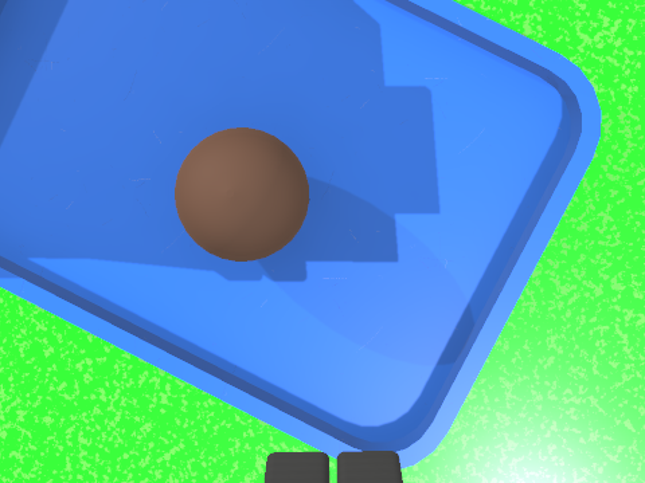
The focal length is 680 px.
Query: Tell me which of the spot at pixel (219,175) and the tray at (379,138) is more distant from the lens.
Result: the tray at (379,138)
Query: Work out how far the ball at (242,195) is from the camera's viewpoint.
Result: 0.128 m
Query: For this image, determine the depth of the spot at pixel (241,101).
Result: 0.155 m
